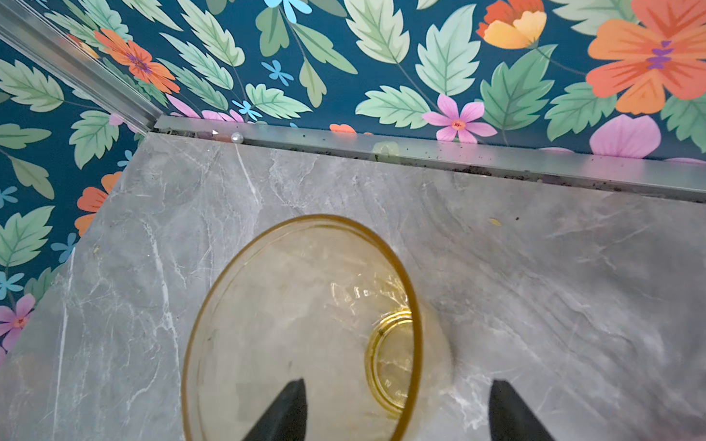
Query: Estimate the distance from the camera to the spot at (157, 347). Answer in cm. Number only.
Result: 32.4
Query: Given 60 centimetres, is the spot at (237, 238) nearer the camera than that? Write 1 for yes and 0 for no.
Result: 1
Query: Estimate the camera's range to the spot at (152, 29). Answer in cm. Number only.
Result: 34.0
Query: The spot at (631, 381) vs the spot at (230, 163), which is nearer the lens?
Result: spot at (631, 381)
Query: depth of the spot at (548, 201)
Answer in cm. Number only.
Result: 22.0
Query: The spot at (631, 381) from the spot at (152, 29), distance (cm)? Number only.
Result: 46.7
Query: What's the distance to the spot at (657, 351) from the camera position (cm)? Number only.
Result: 16.4
Query: Calculate the distance from the spot at (157, 347) to the spot at (548, 201). Answer in cm. Number only.
Result: 35.4
